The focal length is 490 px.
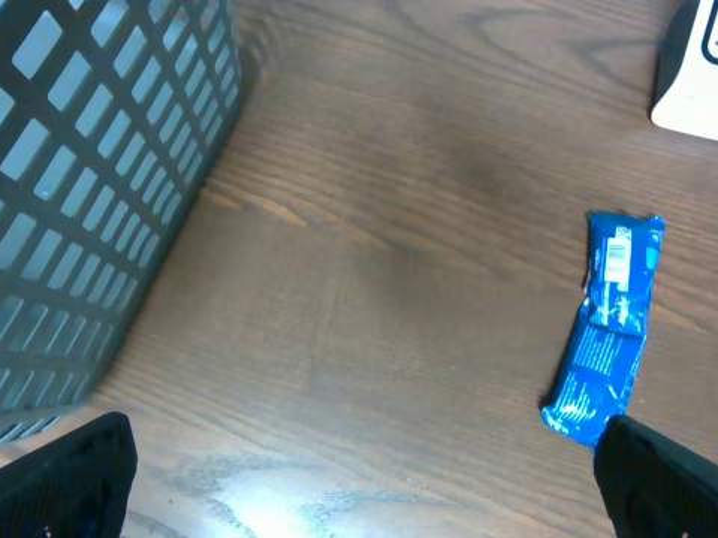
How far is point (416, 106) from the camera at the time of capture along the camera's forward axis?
17.97 inches

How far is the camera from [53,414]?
1.070 feet

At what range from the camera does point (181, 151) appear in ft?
1.159

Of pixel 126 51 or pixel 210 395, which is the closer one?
pixel 126 51

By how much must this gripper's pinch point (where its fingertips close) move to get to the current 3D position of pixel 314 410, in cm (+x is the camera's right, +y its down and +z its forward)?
(-3.5, 7.7, 28.8)

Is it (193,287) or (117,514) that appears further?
(193,287)

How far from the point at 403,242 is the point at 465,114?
0.464 feet

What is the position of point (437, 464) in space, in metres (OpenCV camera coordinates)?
(0.060, 0.150, 0.371)

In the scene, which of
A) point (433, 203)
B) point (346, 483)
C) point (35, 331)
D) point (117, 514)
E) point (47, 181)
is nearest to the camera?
point (117, 514)

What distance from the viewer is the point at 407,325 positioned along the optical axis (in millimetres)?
400

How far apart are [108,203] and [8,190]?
8.1cm

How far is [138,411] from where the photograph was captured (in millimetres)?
383

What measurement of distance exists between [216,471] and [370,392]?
0.132 m

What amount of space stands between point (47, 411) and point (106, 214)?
0.453 feet

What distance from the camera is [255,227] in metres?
0.425

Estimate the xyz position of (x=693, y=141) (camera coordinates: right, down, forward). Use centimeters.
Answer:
(31.0, -11.9, 44.4)

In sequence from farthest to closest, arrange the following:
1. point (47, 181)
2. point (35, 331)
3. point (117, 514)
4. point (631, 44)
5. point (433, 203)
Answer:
point (631, 44) > point (433, 203) > point (35, 331) > point (47, 181) > point (117, 514)

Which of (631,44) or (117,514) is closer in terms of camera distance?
(117,514)

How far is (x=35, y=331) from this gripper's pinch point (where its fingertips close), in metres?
0.245

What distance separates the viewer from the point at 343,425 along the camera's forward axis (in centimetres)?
37.9

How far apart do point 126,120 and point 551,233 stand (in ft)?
1.106

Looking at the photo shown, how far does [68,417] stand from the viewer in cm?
37.9

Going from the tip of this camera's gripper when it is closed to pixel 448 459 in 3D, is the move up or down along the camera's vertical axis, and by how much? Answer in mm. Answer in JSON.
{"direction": "down", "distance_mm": 113}

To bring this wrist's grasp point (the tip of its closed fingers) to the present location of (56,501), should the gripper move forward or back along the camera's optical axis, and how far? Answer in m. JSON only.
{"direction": "back", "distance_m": 0.019}

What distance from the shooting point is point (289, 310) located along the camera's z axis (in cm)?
40.5

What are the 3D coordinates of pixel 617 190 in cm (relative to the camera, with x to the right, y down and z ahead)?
(23.1, -7.0, 43.1)

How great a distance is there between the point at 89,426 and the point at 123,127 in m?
0.226
